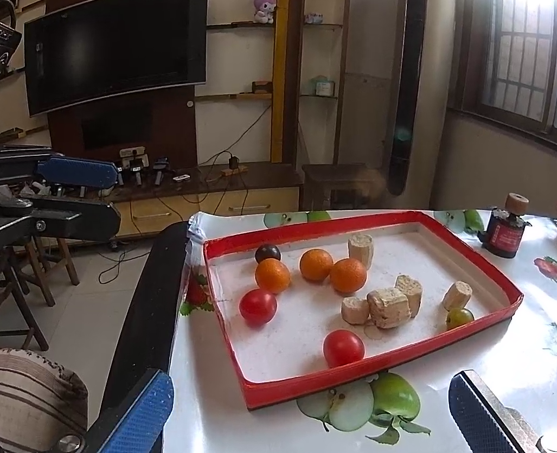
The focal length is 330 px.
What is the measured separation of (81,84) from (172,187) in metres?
0.986

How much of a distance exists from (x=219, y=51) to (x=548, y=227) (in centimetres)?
202.2

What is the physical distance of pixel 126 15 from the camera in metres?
1.606

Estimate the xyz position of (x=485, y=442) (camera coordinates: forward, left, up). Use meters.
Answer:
(0.065, -0.058, -0.059)

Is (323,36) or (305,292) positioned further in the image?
(323,36)

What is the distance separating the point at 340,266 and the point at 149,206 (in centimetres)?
171.7

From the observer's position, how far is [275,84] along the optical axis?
200.1 cm

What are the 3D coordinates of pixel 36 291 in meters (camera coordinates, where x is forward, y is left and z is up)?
(1.537, 1.417, -0.309)

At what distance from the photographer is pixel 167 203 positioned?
72.48 inches

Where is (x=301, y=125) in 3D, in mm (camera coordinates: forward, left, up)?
(2130, -143, 667)

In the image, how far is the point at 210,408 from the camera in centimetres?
21.1

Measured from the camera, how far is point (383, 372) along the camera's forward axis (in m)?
0.241

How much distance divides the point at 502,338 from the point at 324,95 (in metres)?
1.995

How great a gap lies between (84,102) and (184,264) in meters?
2.094

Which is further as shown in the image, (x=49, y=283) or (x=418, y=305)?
(x=49, y=283)

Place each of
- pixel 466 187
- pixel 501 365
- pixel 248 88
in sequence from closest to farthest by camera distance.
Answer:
pixel 501 365 → pixel 466 187 → pixel 248 88

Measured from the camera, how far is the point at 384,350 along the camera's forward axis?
0.260 metres

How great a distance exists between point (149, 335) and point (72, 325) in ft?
4.590

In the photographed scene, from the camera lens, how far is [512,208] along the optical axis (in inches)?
15.13

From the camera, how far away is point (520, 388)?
0.207 metres

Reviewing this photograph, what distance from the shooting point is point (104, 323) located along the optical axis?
1.340 m

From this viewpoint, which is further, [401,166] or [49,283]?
[401,166]

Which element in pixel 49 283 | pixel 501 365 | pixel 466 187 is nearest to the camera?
pixel 501 365
